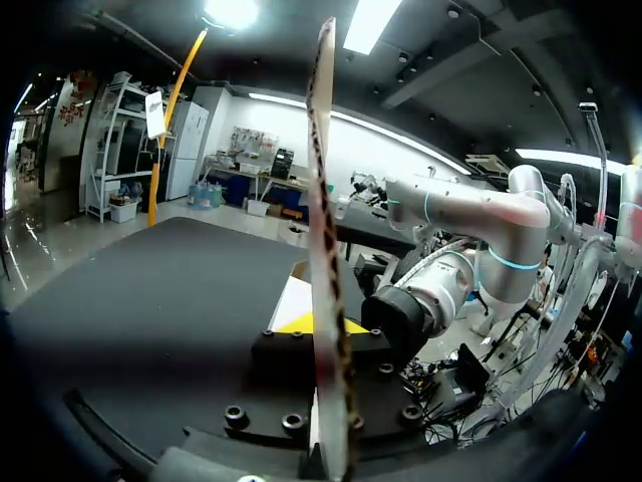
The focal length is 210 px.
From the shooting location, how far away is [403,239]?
1488 mm

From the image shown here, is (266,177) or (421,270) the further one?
(266,177)

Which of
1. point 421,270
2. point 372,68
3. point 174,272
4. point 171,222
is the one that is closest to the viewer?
point 421,270

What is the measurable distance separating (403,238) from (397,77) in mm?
3150

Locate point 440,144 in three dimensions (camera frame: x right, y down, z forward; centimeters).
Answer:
(298.8, -232.0, 440.7)

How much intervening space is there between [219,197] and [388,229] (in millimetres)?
3170

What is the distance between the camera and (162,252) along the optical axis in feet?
1.35

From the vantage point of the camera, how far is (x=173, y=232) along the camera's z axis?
532 millimetres

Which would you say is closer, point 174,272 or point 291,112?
point 174,272

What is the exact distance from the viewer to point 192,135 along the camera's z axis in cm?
321.0

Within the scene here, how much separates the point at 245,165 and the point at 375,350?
4660mm

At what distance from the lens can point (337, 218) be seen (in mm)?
1528

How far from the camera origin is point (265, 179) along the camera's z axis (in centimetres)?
426.4

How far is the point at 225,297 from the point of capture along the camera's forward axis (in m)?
0.36

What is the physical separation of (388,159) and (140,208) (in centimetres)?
522.6

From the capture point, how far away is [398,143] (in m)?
4.72

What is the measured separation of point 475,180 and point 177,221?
7061 millimetres

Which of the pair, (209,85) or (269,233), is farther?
(209,85)

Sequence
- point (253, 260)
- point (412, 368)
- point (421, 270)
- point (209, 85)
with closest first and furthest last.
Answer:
point (421, 270) → point (253, 260) → point (412, 368) → point (209, 85)

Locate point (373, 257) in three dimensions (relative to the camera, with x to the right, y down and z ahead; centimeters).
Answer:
(57.7, 24.7, 235.2)

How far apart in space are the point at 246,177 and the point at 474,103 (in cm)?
478.7

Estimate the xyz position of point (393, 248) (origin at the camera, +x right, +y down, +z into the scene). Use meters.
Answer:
(0.495, 0.089, 1.423)

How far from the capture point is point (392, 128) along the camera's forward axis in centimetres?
424.4
